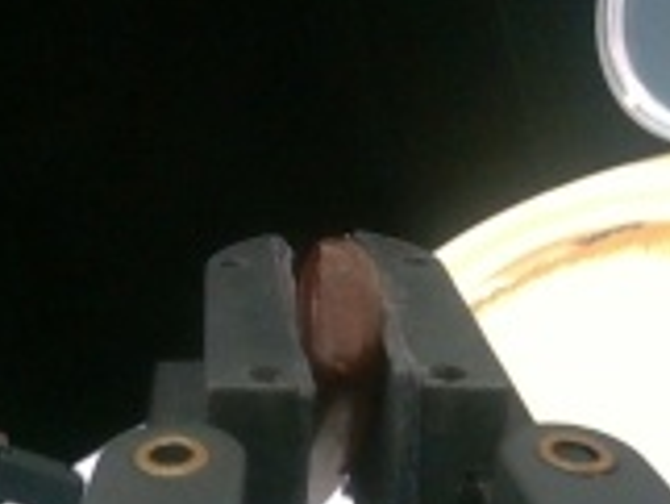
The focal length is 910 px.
Between pixel <143, 10> and pixel <339, 147>, which is at greater depth? Use a full sentence.
Measured from the camera, the farther of pixel <143, 10> and pixel <339, 147> is pixel <339, 147>.
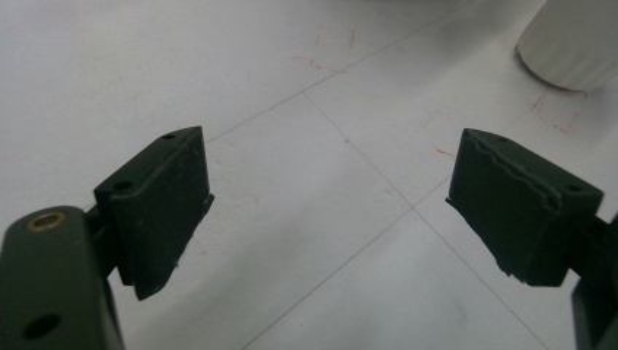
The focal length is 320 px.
Between pixel <150, 59> and pixel <172, 336>, which is at greater depth? Use a full sentence.
Measured from the camera, the farther of pixel <150, 59> and pixel <172, 336> is pixel <150, 59>.
